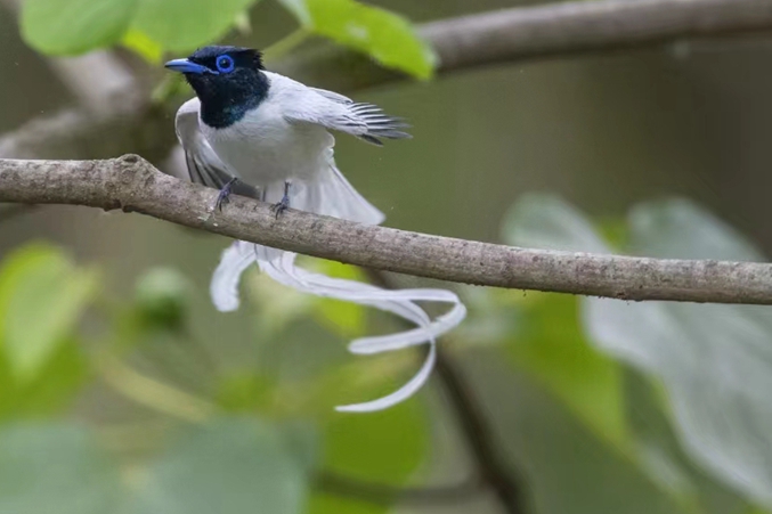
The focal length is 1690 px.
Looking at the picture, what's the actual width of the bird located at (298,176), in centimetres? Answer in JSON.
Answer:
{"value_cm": 9.8}
